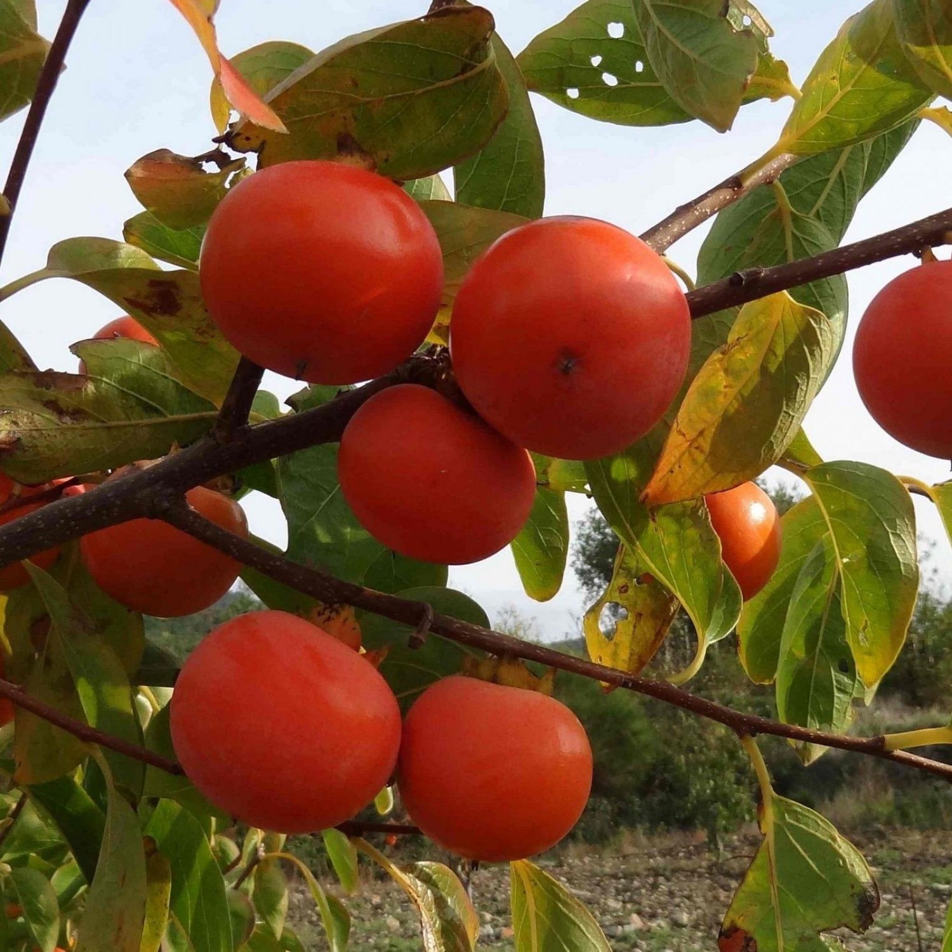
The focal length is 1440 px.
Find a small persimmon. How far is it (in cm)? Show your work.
Pixel: (283, 723)
Edges: (186, 661), (382, 786)
Span in pixels = sqrt((382 - 186)^2 + (786 - 661)^2) = 232 px
Real span: about 6.8 cm
Depth = focal length * real span / span in pixels = 1440 * 6.8 / 232 = 42.2 cm
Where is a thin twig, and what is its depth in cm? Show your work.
Pixel: (238, 401)
Edges: (221, 442), (253, 363)
Span in pixels = sqrt((253 - 221)^2 + (442 - 363)^2) = 85 px
Real span: about 2.6 cm
Depth = focal length * real span / span in pixels = 1440 * 2.6 / 85 = 44.0 cm
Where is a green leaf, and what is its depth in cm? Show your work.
Pixel: (391, 98)
Edges: (231, 144), (496, 68)
Span in pixels = sqrt((496 - 231)^2 + (144 - 68)^2) = 276 px
Real span: about 8.0 cm
Depth = focal length * real span / span in pixels = 1440 * 8.0 / 276 = 41.7 cm
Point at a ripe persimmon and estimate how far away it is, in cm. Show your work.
Pixel: (321, 271)
Edges: (205, 237), (439, 306)
Span in pixels = sqrt((439 - 205)^2 + (306 - 237)^2) = 244 px
Real span: about 6.7 cm
Depth = focal length * real span / span in pixels = 1440 * 6.7 / 244 = 39.5 cm
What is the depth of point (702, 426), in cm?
45.5
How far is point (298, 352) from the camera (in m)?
0.402
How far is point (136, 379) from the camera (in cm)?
48.0
